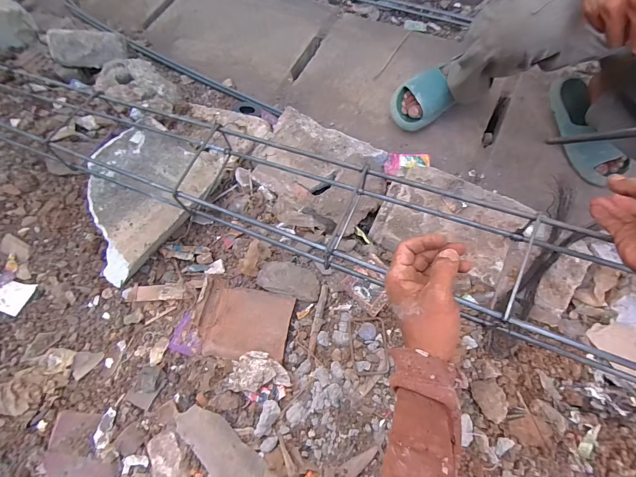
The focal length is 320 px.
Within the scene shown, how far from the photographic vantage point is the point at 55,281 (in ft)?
1.99

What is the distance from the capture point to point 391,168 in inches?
31.49

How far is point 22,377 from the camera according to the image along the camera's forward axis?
21.39 inches

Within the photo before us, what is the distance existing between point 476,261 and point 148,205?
0.64 metres

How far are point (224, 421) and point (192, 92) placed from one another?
93.1 cm

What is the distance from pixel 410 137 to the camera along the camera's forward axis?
0.89 metres

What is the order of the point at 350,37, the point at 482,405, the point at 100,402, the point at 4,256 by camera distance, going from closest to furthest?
the point at 482,405, the point at 100,402, the point at 4,256, the point at 350,37

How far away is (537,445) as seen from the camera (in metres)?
0.46

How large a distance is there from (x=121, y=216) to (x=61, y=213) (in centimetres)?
18.2

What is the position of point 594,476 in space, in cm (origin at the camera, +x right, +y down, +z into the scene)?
(39.1, 33.7, 44.5)

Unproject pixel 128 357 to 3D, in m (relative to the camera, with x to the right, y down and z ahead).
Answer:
(-0.339, 0.212, 0.563)

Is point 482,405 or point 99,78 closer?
point 482,405

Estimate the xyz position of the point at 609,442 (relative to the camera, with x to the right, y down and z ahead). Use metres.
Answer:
(0.428, 0.299, 0.462)

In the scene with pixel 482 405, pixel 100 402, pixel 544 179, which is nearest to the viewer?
pixel 482 405

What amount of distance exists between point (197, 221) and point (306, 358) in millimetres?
376

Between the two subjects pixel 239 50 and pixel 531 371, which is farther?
pixel 239 50

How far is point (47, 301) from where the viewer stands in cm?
59.6

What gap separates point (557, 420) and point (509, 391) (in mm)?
73

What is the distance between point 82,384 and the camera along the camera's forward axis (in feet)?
1.79

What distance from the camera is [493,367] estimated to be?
52.5 cm

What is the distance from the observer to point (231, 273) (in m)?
0.61

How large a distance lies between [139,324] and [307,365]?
0.32 m

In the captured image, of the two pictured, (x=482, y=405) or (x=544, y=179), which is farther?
(x=544, y=179)
